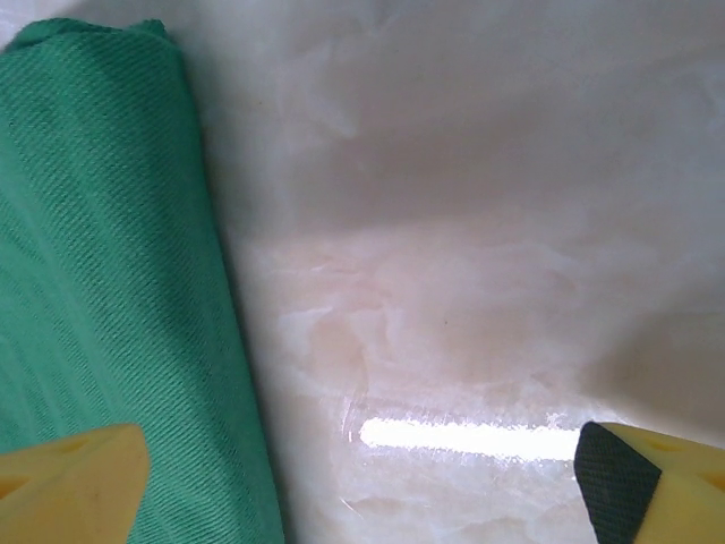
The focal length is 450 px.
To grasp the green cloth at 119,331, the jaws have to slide left.
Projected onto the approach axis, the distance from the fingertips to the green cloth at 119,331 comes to 1.6 in.
